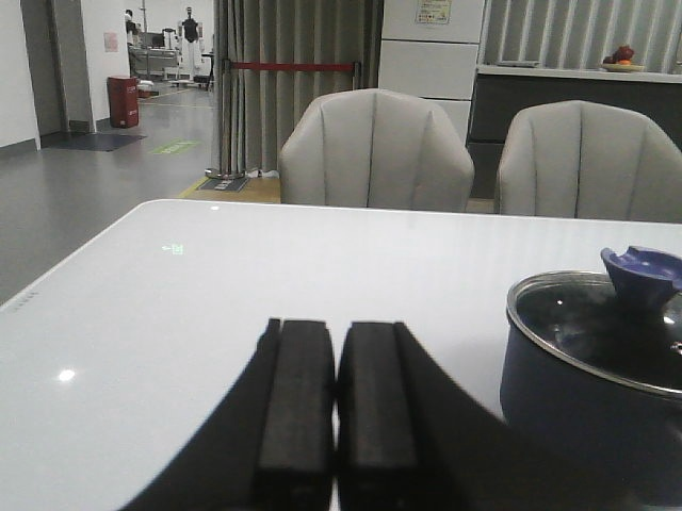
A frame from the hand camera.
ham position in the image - no ham in view
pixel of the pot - x=598, y=393
